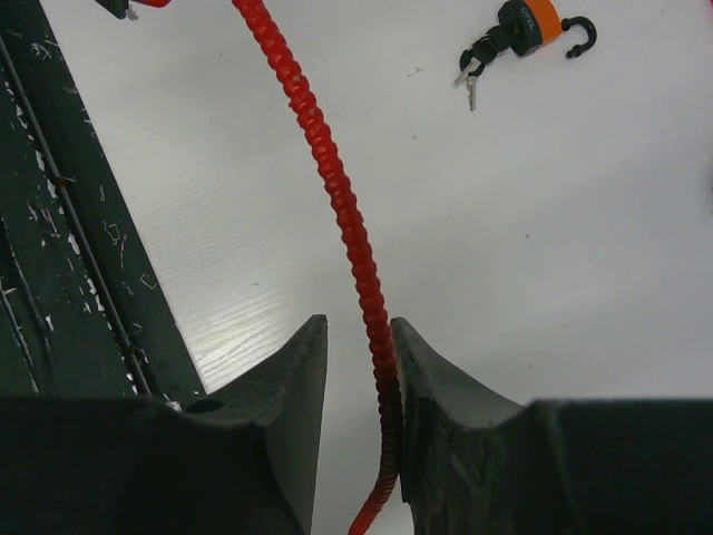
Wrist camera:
Taking depth into account, what's the distance between the point at (645, 49) and the point at (386, 26)?
a. 5 inches
b. 10 inches
b. 10 inches
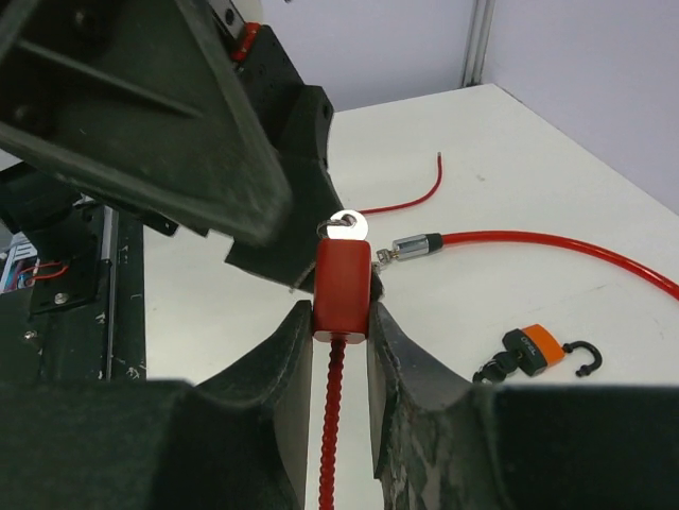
Taking depth into account, what's the distance between the point at (328, 267) and the point at (245, 234)?
a. 4 inches
b. 9 inches
c. 20 inches
d. 2 inches
d. 2 inches
